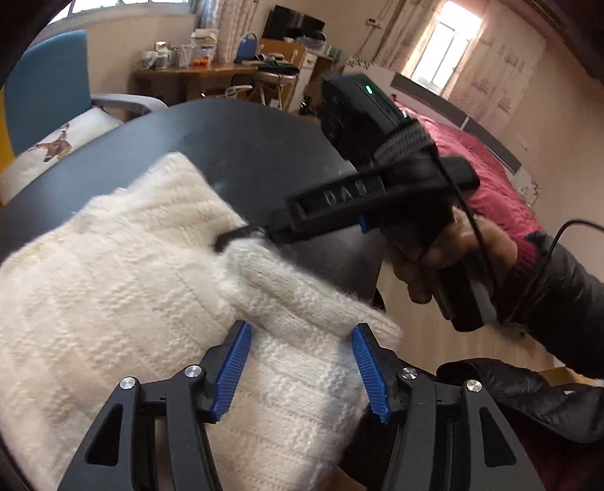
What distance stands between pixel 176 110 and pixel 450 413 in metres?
0.665

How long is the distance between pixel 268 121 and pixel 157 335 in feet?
1.676

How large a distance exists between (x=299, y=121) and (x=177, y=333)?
0.564 meters

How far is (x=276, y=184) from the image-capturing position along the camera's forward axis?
1.006 ft

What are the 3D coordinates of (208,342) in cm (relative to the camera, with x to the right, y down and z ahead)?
(-5.1, 4.3, 11.8)

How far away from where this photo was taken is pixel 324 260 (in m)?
0.237

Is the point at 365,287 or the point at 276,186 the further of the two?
the point at 276,186

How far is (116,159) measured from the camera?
25.8 centimetres

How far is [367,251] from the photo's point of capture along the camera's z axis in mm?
267

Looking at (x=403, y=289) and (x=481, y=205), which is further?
(x=403, y=289)

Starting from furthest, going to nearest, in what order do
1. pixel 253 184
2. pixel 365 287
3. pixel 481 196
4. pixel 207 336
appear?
pixel 481 196
pixel 253 184
pixel 365 287
pixel 207 336

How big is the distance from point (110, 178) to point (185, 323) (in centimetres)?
28.3

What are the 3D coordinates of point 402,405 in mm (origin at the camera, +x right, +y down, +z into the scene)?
(36, 50, 67)

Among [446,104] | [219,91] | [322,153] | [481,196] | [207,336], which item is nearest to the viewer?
[207,336]

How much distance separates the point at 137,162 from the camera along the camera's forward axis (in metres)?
0.264

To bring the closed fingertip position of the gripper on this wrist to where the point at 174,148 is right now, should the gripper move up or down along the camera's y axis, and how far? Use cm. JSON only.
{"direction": "up", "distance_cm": 22.4}

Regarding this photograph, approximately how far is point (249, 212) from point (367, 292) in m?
0.156

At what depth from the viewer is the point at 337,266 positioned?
238 mm

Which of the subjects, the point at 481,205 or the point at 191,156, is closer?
the point at 191,156

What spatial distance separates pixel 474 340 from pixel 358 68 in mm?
2817

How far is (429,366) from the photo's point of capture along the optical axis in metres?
0.798

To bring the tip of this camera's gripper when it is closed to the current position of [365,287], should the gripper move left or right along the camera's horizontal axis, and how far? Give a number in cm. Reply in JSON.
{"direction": "right", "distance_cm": 6.5}

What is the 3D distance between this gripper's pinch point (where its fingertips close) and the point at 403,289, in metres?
1.007

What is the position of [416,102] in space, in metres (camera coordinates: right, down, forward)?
(1.318, -1.855, 1.925)

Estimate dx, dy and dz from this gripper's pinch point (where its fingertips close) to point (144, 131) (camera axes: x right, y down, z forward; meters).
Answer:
(-0.308, -0.298, 0.195)

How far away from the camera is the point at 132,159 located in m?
0.265

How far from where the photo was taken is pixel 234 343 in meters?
0.102
